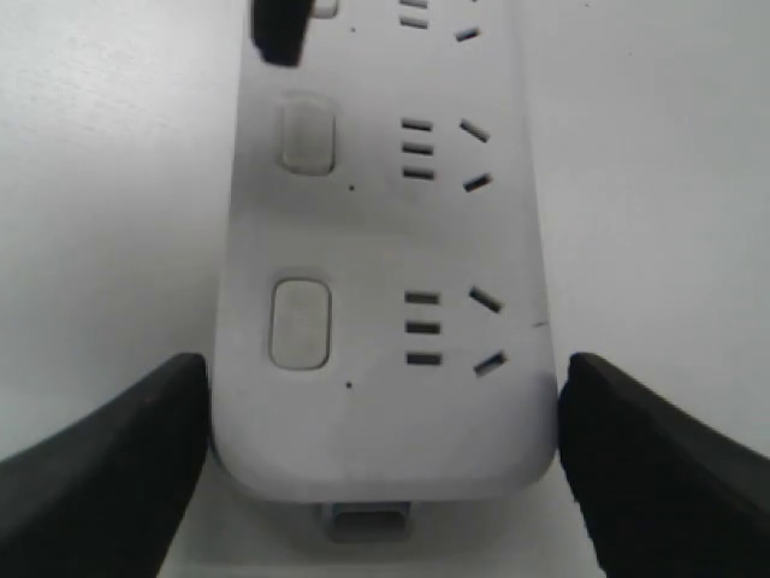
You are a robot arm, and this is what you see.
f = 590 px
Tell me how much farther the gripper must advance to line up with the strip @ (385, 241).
18 millimeters.
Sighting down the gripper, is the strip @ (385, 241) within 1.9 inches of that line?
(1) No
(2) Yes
2
